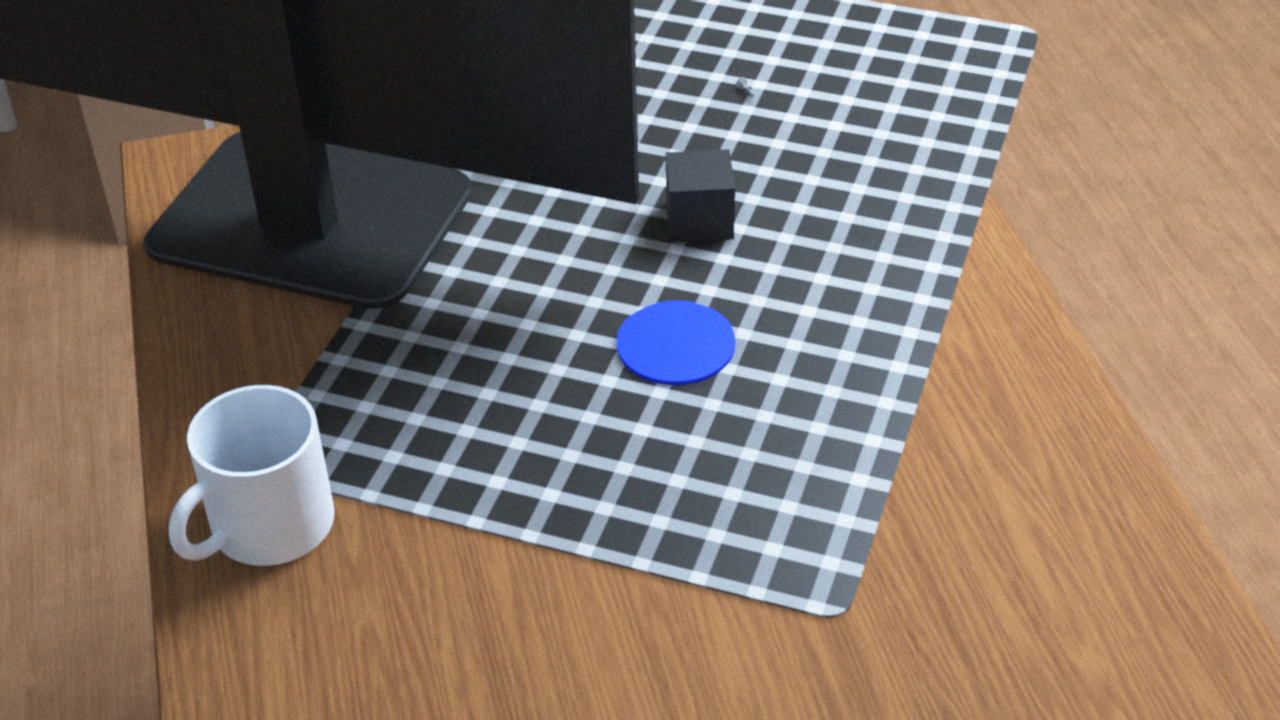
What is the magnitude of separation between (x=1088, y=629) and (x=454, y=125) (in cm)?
56.2

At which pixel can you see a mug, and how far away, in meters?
(262, 500), 1.134 meters

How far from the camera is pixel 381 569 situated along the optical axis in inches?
46.22

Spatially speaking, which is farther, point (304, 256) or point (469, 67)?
point (304, 256)

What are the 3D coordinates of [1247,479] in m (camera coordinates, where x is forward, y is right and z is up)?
(2.140, 0.712, -0.140)

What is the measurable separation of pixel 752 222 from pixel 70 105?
5.400 feet

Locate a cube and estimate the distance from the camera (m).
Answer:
(700,195), 1.375 m

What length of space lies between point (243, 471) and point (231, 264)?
224 mm

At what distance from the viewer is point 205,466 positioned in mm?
1124

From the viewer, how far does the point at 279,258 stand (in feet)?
4.542

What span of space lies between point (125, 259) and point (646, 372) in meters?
1.382

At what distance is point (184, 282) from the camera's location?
4.545 ft

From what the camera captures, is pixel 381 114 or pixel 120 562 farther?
pixel 120 562

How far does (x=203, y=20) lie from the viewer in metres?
1.326

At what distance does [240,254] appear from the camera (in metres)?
1.389

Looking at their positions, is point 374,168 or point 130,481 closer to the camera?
point 374,168

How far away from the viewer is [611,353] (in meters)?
1.315

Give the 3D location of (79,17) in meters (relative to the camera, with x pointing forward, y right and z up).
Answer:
(1.366, -0.419, 0.256)

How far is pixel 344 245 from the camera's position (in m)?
1.394
